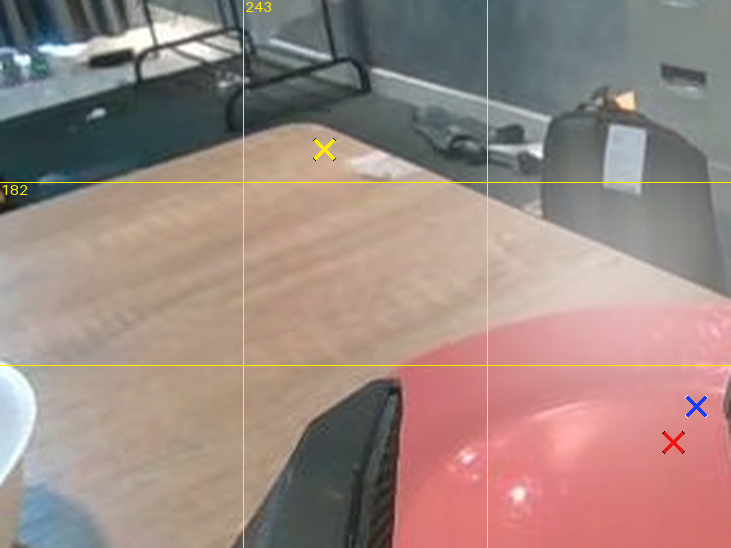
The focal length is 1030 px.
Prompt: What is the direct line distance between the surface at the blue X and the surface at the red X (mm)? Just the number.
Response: 19

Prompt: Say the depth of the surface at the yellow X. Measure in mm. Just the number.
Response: 684

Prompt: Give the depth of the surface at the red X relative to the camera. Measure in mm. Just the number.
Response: 314

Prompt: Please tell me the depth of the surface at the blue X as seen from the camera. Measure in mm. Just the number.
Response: 326

